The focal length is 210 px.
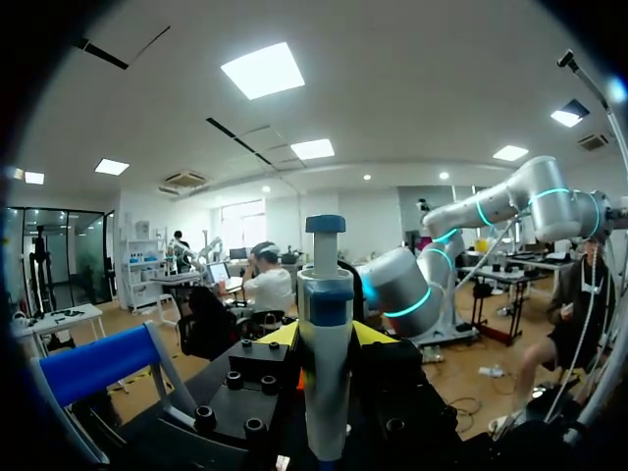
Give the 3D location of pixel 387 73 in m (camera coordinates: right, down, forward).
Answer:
(0.572, -1.565, 1.341)

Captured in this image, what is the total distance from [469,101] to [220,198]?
5502mm

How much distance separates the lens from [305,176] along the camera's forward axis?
4.102 metres

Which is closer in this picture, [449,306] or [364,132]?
[449,306]

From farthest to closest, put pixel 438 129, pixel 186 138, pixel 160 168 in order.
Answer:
pixel 160 168 > pixel 438 129 > pixel 186 138

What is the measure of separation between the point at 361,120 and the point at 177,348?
142.21 inches

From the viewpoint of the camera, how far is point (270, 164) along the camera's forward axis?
136.77 inches

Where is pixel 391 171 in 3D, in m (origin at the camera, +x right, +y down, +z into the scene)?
(1.377, -1.528, 3.941)

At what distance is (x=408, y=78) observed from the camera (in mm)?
1379

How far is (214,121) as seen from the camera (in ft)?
6.029

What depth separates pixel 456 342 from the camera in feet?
5.689

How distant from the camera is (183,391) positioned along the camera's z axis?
258mm

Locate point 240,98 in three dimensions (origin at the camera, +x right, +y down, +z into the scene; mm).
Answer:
(-825, -1463, 1572)

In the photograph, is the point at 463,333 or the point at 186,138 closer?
the point at 463,333

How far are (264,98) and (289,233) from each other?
12.922ft

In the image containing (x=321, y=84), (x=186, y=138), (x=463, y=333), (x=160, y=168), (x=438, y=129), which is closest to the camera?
(x=321, y=84)

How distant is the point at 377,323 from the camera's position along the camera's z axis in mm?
2249

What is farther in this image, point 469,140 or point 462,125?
point 469,140

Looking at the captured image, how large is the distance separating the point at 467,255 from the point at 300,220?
4439 millimetres

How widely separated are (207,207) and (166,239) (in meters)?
1.935

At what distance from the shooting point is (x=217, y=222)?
5.632 metres

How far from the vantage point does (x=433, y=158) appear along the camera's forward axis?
131.67 inches

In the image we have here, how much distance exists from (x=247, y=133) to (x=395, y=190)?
13.325 ft
